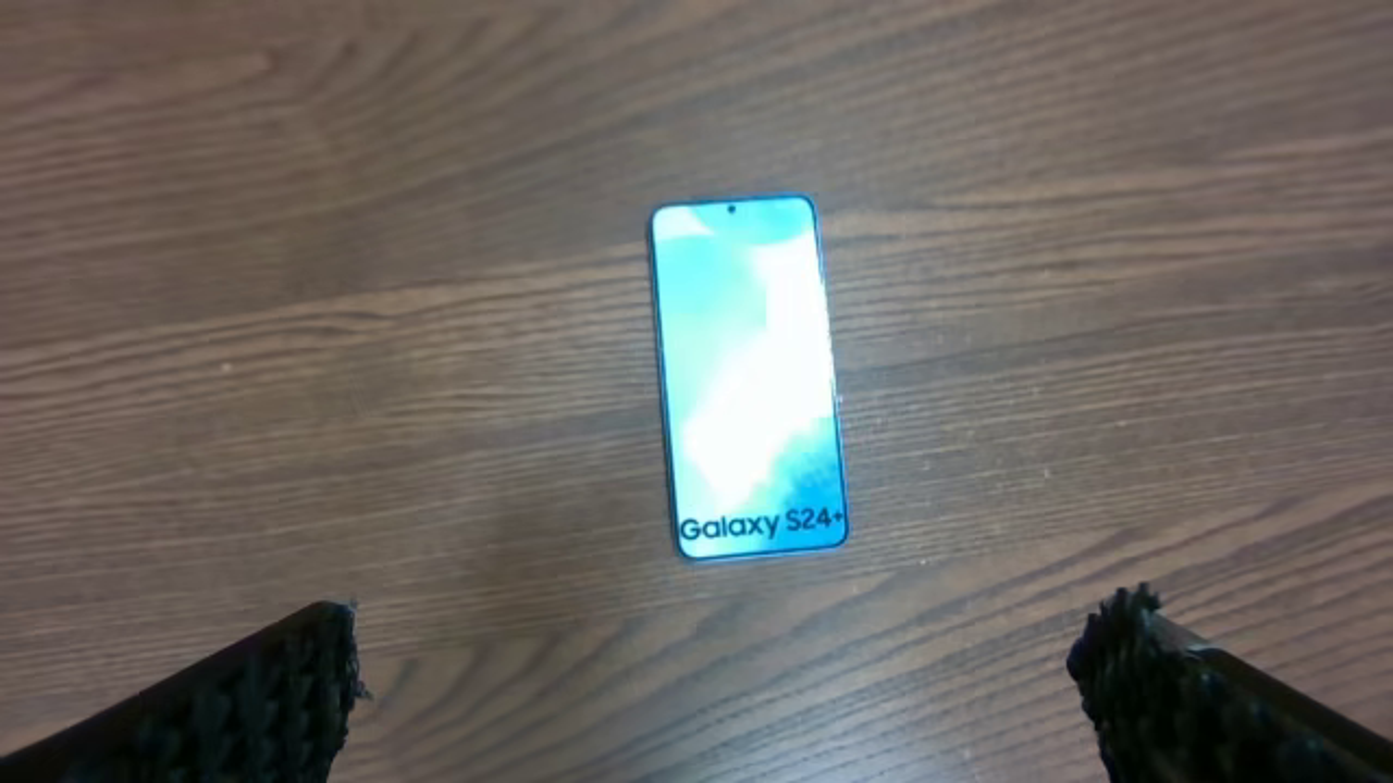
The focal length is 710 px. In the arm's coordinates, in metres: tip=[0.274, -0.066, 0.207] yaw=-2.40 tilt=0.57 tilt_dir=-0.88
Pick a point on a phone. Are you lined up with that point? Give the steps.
Phone: at (756, 477)
Going straight down, the gripper lands at: (678, 528)
Offset right in the image ≈ 0.034 m
Offset up in the image ≈ 0.022 m
Image right, in the arm's axes = (cos(yaw), sin(yaw)) = (cos(-2.40), sin(-2.40)) = (-0.737, -0.675)
Image up, in the arm's axes = (-sin(yaw), cos(yaw)) = (0.675, -0.737)
Move = offset right × image right + offset up × image up = 0.034 × (-0.737, -0.675) + 0.022 × (0.675, -0.737) = (-0.010, -0.039) m
New position = tip + move = (0.274, -0.066) + (-0.010, -0.039) = (0.264, -0.105) m
Length of the move = √((-0.010)² + (-0.039)²) = 0.040 m
Lined up (within 0.02 m)? 0.040 ≥ 0.02, so no
